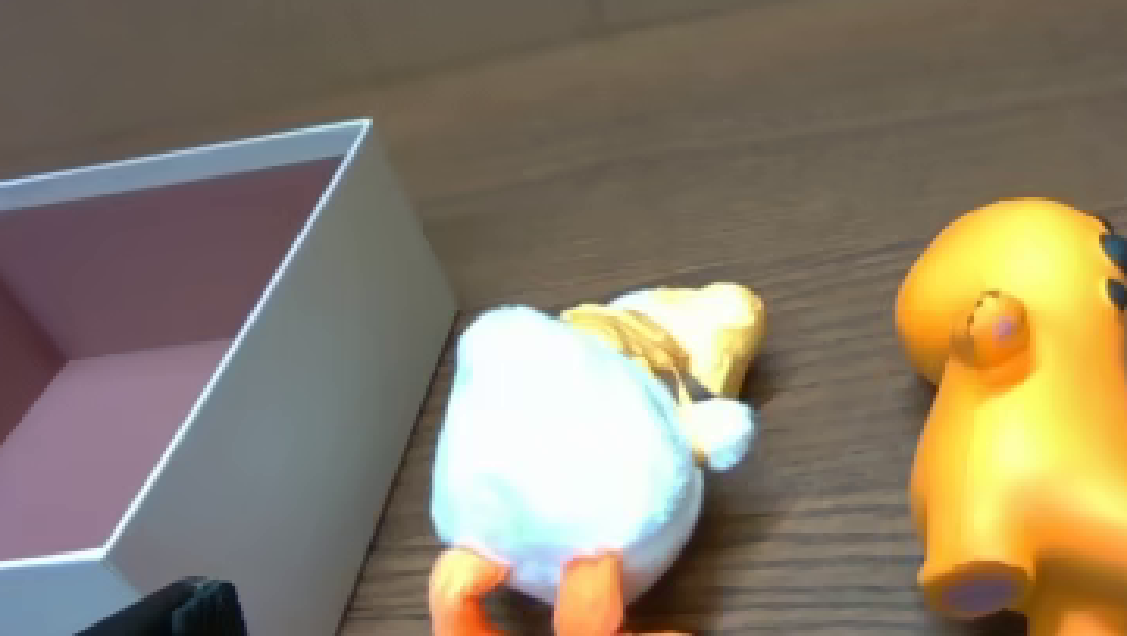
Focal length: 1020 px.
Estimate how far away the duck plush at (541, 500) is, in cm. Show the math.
Physical size ≈ 7.1 cm
Opposite edges: (432, 488), (696, 519)
Size in pixels = √((696 - 432)² + (519 - 488)²) = 266 px
Depth = focal length · physical size / size in pixels = 1020 · 7.1 / 266 = 27.2 cm
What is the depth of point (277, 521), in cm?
27.2
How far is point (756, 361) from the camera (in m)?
0.358
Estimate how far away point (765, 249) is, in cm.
40.9
